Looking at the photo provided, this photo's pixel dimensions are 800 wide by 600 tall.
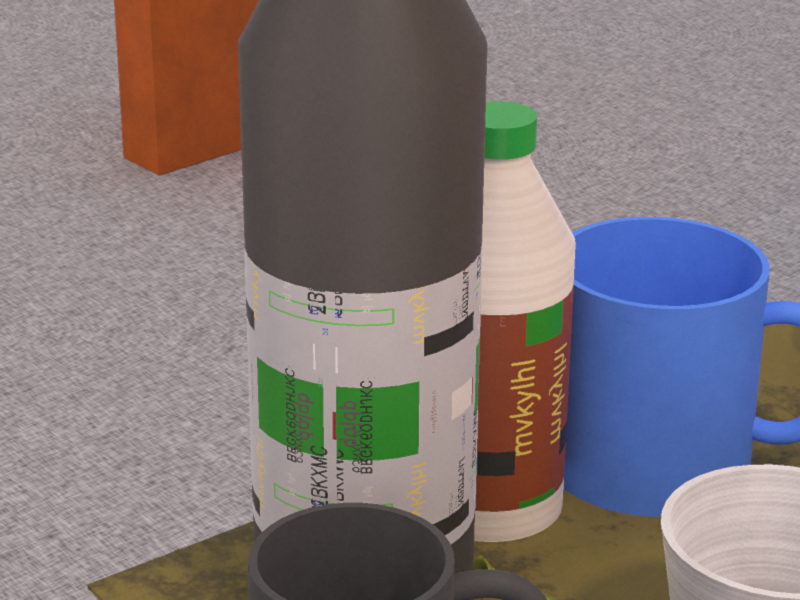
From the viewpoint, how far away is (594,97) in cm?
370.4

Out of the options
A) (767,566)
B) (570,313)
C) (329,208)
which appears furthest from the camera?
(570,313)

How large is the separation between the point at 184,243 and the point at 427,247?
2.447 meters

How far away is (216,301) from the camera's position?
2944 mm

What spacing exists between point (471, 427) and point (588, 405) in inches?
4.14

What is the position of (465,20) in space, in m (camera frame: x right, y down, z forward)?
(0.023, -0.097, 0.692)

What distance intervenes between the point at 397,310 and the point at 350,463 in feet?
0.211

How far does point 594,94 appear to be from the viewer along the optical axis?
3.718 metres

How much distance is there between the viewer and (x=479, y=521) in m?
0.838

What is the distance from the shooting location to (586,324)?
83.5 centimetres

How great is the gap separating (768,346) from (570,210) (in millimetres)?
2253

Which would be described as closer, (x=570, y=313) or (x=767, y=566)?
(x=767, y=566)

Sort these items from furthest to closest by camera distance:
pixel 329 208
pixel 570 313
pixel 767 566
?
pixel 570 313, pixel 767 566, pixel 329 208

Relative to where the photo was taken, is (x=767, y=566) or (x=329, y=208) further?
(x=767, y=566)

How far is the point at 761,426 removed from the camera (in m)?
0.875

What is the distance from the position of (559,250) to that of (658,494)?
0.127 meters

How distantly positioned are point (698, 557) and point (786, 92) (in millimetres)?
3088

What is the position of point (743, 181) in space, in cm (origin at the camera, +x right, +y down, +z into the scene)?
(57.6, -19.9, 335.6)

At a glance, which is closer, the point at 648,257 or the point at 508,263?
the point at 508,263

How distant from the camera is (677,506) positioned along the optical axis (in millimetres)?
728

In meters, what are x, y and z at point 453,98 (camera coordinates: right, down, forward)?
(0.018, -0.069, 0.684)

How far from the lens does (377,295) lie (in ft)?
2.307

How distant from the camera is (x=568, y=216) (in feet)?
10.578
